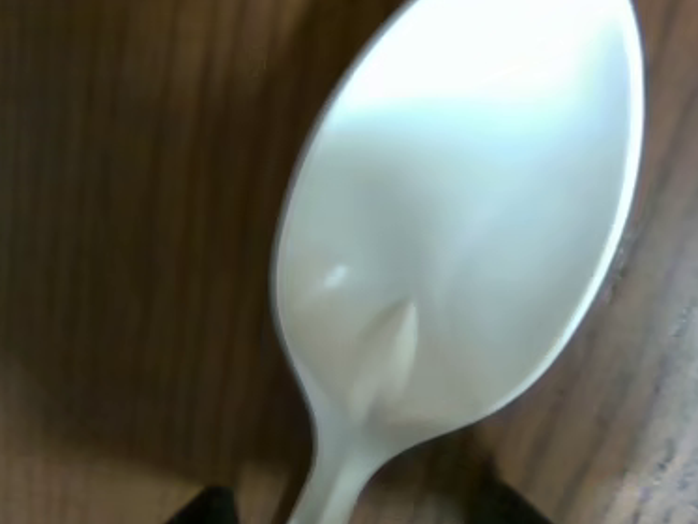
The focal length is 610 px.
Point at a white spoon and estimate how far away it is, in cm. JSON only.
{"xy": [459, 201], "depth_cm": 7.8}
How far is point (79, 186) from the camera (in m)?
0.090
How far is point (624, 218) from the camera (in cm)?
7.5
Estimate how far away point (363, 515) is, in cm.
10.1
